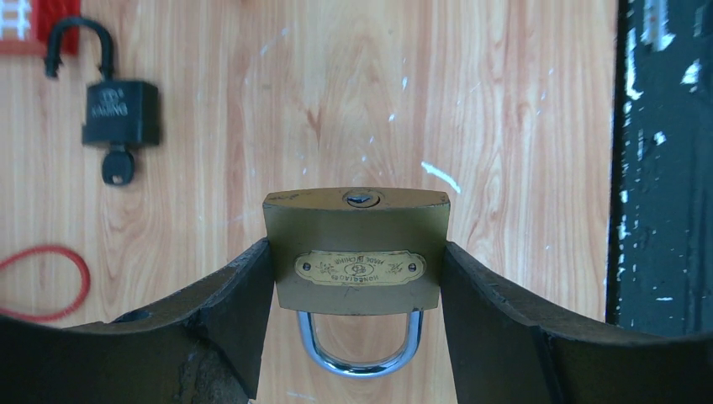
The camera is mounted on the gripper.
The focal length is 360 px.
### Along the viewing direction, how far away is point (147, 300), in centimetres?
The camera is 29.4 centimetres from point (147, 300).

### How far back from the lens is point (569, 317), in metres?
I'd estimate 0.077 metres.

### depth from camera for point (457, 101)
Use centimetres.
Its depth is about 25.3 centimetres.

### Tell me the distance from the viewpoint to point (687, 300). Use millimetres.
About 233 millimetres.

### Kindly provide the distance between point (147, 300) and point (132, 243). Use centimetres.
Best guess: 4.8 centimetres.

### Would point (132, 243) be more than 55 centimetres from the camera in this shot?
nope

